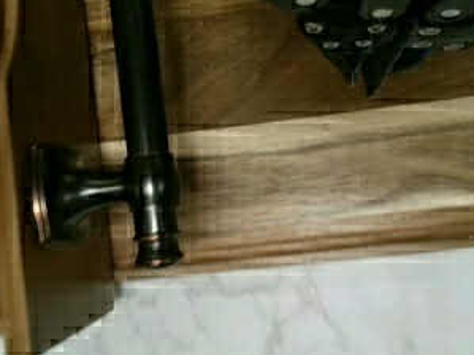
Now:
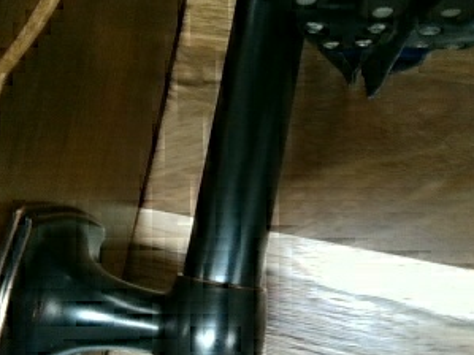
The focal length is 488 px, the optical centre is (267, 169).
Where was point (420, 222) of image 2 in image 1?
[256, 102]
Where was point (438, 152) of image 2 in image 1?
[256, 57]
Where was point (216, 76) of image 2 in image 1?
[108, 49]
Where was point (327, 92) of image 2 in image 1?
[180, 39]
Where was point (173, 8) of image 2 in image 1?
[66, 13]
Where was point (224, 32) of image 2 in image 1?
[104, 19]
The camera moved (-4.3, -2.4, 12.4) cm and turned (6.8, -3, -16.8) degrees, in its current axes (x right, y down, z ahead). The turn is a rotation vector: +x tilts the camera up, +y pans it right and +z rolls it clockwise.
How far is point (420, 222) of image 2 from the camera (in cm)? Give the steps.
Match in image 1: (256, 102)
Lens distortion: small
Without the rotation = (256, 102) rotated by (-6.8, 3, 16.8) degrees = (292, 163)
Shift in x = 292 - 420 = -128 px
Pixels from centre = 292 - 267 = 25 px
Depth = (focal length * move right - pixels from centre * move ahead) / shift = (488 * (-4.3) - 25 * 12.4) / (-128) = (-2098.4 - 310) / (-128) = -2408.4 / (-128) = 18.8 cm
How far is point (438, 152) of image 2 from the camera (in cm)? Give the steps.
Match in image 1: (256, 57)
Lens distortion: small
Without the rotation = (256, 57) rotated by (-6.8, 3, 16.8) degrees = (305, 121)
Shift in x = 305 - 438 = -133 px
Pixels from centre = 305 - 267 = 38 px
Depth = (focal length * move right - pixels from centre * move ahead) / shift = (488 * (-4.3) - 38 * 12.4) / (-133) = (-2098.4 - 471.2) / (-133) = -2569.6 / (-133) = 19.3 cm
